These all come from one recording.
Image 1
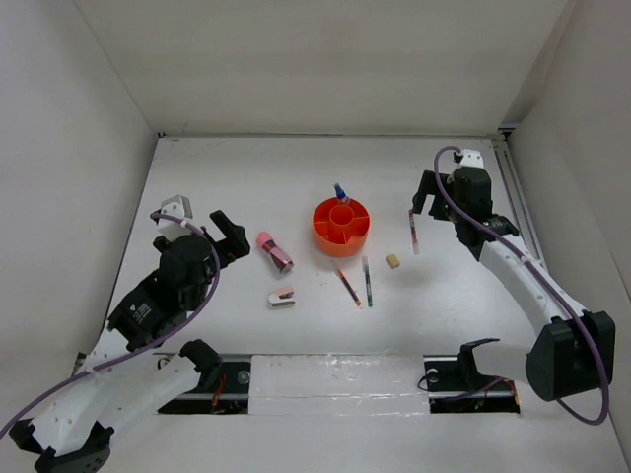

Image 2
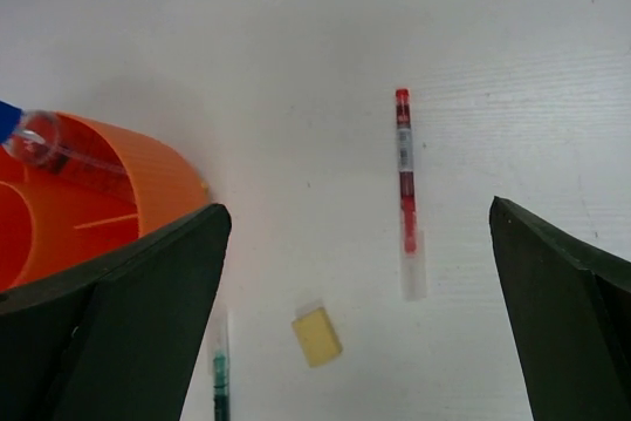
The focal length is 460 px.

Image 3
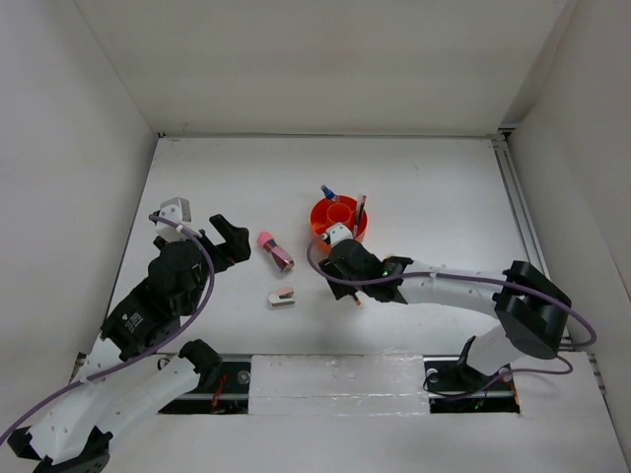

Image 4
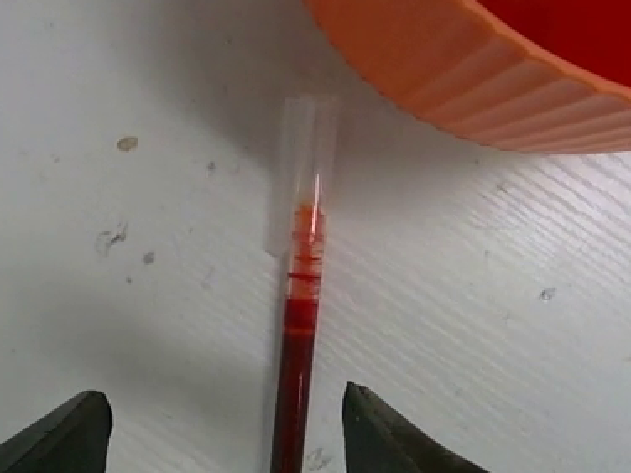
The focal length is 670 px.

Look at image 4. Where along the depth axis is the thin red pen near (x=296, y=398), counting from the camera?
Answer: Somewhere near 18.8cm.
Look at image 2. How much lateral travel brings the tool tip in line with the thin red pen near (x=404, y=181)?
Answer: Best guess: 2.6cm right.
